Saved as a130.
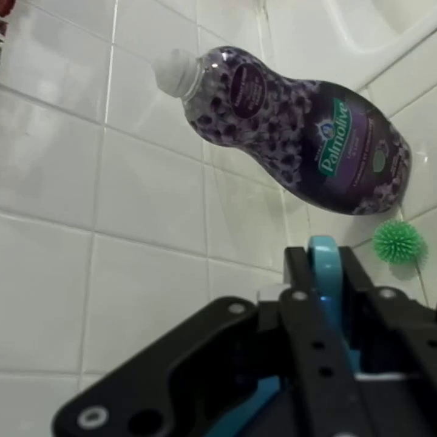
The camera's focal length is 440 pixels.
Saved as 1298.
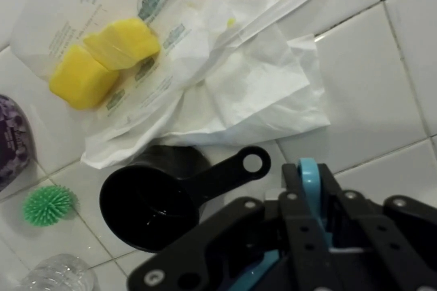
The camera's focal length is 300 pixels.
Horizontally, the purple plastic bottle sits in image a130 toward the right.
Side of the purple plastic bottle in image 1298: left.
